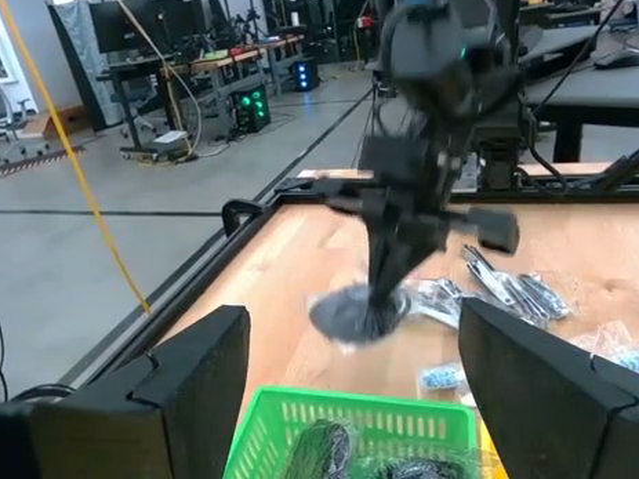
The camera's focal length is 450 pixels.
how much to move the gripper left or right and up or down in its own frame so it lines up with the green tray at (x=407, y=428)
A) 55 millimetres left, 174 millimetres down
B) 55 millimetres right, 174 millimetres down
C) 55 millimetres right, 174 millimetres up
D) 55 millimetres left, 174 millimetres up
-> B
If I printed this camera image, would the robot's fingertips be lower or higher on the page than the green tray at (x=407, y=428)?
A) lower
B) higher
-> B
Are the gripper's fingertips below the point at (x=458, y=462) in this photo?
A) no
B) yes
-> A
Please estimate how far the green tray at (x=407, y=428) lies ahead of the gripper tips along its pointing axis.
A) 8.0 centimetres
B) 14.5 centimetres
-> B
